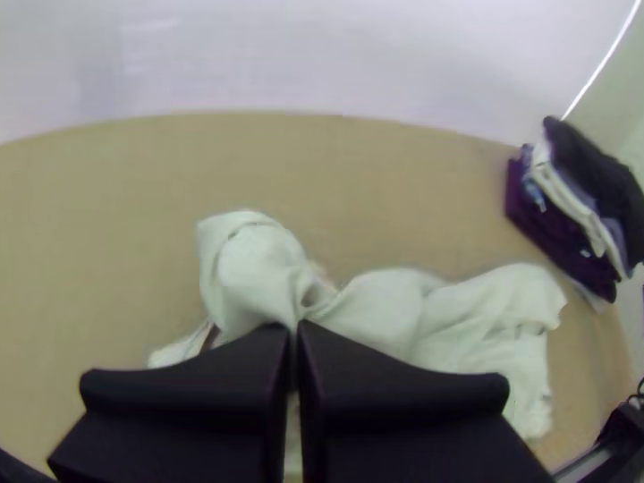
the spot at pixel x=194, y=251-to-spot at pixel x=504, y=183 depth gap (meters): 0.252
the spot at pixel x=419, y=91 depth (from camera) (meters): 0.574
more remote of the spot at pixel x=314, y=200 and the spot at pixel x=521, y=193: spot at pixel x=521, y=193
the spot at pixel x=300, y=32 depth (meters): 0.404
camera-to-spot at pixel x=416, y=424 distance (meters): 0.041
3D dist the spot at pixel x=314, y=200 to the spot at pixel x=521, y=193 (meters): 0.364
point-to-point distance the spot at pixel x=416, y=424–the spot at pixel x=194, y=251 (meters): 0.255
